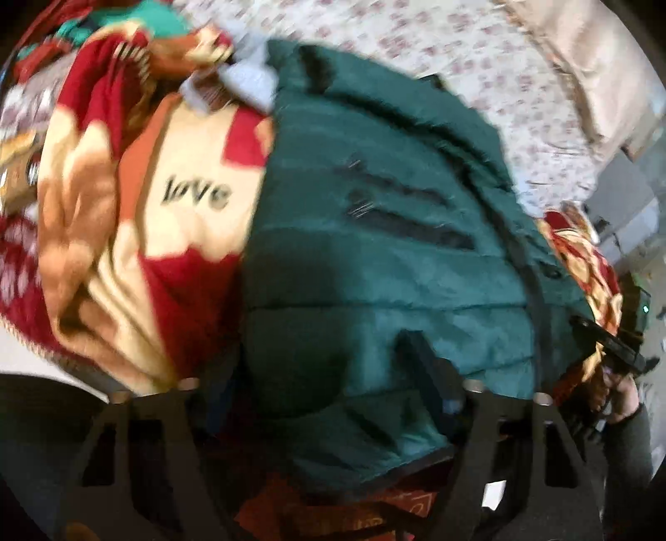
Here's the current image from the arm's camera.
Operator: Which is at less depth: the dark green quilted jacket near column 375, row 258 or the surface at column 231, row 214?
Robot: the dark green quilted jacket near column 375, row 258
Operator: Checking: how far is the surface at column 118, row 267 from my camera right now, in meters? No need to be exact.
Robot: 0.10 m
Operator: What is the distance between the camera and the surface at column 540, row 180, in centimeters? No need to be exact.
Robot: 54 cm
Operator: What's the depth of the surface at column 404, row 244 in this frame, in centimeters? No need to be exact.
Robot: 14 cm
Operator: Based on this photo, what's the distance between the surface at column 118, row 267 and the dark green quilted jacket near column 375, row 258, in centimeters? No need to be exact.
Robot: 13 cm
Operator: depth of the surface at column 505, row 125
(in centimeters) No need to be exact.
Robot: 46 cm
